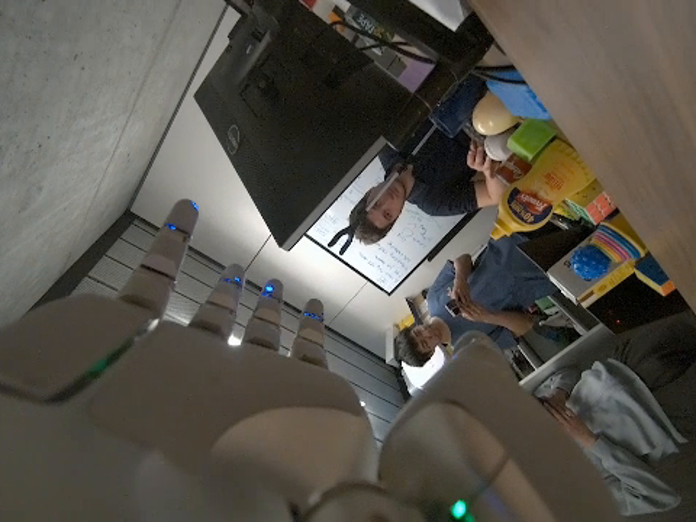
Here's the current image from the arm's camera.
point (640, 351) camera distance = 142 cm
shallower of point (260, 76) and point (413, 173) = Point (260, 76)
camera-to-point (628, 361) distance = 146 cm
point (602, 247) range from camera = 64 cm
